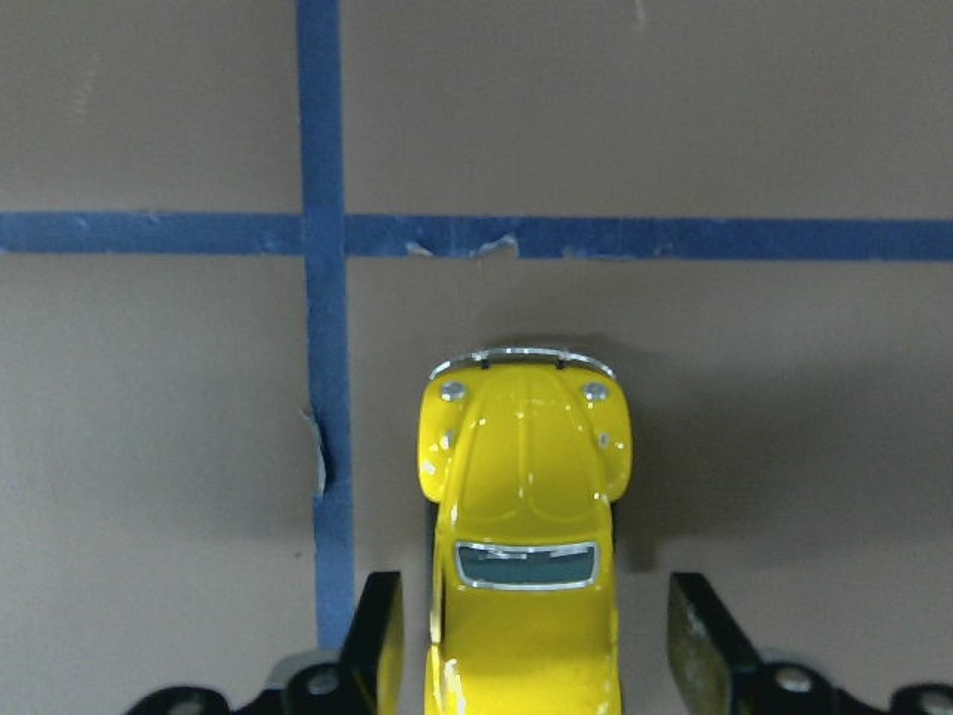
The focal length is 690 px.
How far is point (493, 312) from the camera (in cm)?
17.3
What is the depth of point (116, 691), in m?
0.187
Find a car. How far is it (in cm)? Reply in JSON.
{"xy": [524, 446], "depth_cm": 15.0}
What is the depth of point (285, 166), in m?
0.168
